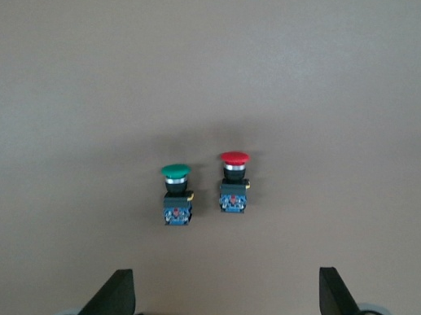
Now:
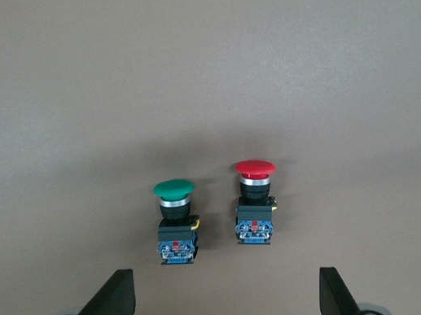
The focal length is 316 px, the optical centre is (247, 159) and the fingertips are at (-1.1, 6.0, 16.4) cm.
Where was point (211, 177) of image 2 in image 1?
[203, 163]
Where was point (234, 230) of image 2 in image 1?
[218, 202]
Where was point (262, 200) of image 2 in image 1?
[239, 181]
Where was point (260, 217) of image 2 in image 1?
[237, 193]
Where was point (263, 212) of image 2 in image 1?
[240, 189]
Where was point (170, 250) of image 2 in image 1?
[172, 214]
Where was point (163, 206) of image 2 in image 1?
[167, 182]
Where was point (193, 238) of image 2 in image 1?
[188, 207]
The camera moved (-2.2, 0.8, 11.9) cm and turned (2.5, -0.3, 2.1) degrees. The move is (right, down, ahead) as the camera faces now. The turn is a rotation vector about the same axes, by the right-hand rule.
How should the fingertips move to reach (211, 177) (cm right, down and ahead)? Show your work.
Match in image 1: (203, 163)
Lens distortion: small
Corrected for the turn = (203, 163) rotated by (-2.5, 0.3, -2.1) degrees = (205, 178)
Shift in x = 205 − 211 = -6 px, too small to triangulate
Depth ≈ 32.3 cm
Right of the camera = (x − centre x) × depth / focal length = (211 − 247) × 32.3 / 316 = -3.7 cm
Down from the camera = (y − centre y) × depth / focal length = (177 − 159) × 32.3 / 316 = 1.8 cm
Offset = (right, down, depth) − fingertips = (-3.7, 1.8, 32.3) − (-1.1, 6.0, 16.4) = (-2.6, -4.2, 15.9) cm
Between the fingers? no
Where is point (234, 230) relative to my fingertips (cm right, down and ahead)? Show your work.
Match in image 1: (218, 202)
Lens distortion: small, but the shift is too small to rely on once the turn is undone
Depth ≈ 33.3 cm
Right of the camera = (x − centre x) × depth / focal length = (234 − 247) × 33.3 / 316 = -1.4 cm
Down from the camera = (y − centre y) × depth / focal length = (230 − 159) × 33.3 / 316 = 7.5 cm
Offset = (right, down, depth) − fingertips = (-1.4, 7.5, 33.3) − (-1.1, 6.0, 16.4) = (-0.3, 1.5, 16.9) cm
Between the fingers? no
